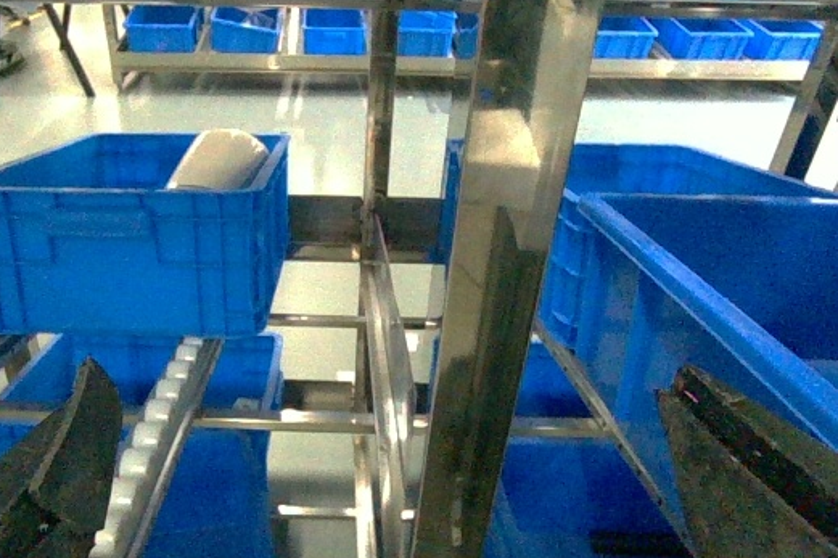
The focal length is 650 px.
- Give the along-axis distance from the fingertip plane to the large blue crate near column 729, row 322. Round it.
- Approx. 22 centimeters
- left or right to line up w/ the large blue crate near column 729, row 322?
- Right
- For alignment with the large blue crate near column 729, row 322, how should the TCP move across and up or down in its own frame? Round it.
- 22 centimeters right, 15 centimeters down
